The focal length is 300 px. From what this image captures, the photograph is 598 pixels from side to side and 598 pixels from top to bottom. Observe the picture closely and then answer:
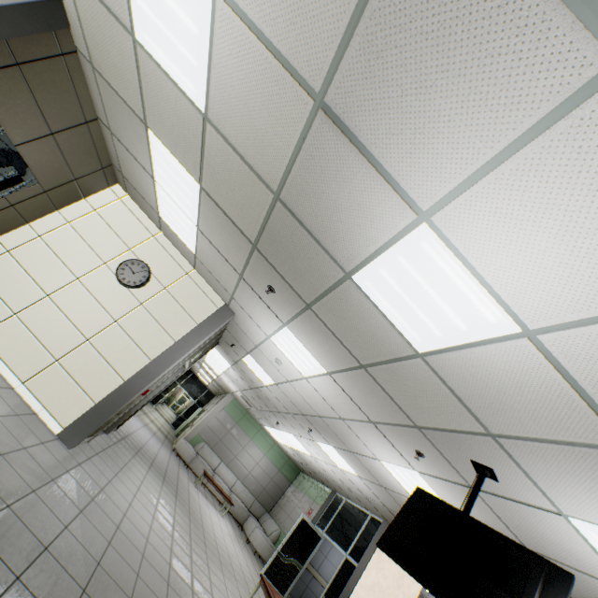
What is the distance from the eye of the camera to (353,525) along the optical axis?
29.9 ft

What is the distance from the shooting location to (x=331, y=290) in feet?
10.4

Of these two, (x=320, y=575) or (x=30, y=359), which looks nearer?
(x=30, y=359)

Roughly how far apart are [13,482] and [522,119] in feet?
15.9

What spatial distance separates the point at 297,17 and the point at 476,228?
5.16 feet

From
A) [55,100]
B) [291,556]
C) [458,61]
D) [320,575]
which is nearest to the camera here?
[458,61]

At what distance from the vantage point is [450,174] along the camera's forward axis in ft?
5.40

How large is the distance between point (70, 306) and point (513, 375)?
6.19m

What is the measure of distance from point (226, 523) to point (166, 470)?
3.49 m

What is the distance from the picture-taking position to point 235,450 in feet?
44.9

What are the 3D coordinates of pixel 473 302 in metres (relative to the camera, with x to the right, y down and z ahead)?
(1.19, 0.02, 2.05)

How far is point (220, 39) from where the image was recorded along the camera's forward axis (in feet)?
7.05

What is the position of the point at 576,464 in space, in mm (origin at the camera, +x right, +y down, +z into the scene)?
(2141, 1282, 2311)

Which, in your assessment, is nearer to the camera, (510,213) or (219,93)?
(510,213)

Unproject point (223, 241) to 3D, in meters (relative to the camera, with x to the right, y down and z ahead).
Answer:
(-1.07, -0.81, 4.23)

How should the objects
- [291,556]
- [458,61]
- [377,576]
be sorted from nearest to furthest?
1. [458,61]
2. [377,576]
3. [291,556]

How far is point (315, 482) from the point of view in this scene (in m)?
12.6

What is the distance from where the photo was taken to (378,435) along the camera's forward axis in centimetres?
473

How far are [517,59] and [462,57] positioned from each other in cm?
22

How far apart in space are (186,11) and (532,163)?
255cm

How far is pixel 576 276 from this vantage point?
60.3 inches

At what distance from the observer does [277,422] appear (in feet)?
33.8

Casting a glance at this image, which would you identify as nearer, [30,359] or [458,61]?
[458,61]
